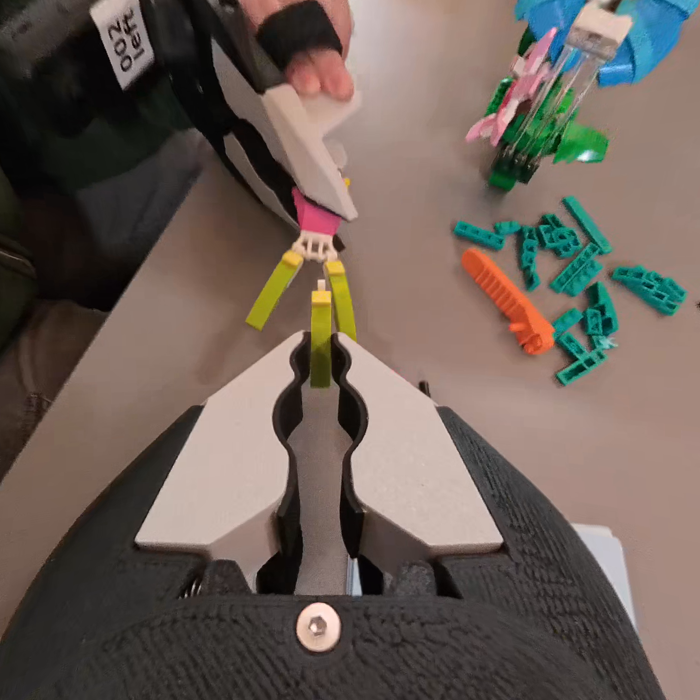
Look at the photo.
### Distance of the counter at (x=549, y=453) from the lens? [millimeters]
200 mm

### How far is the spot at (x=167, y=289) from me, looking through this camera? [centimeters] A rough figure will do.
21 cm

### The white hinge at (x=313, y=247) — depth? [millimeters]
187 mm

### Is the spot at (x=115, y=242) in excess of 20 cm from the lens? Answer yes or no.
yes

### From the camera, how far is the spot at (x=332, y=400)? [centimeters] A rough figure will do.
20 cm

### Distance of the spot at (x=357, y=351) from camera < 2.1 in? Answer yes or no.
no

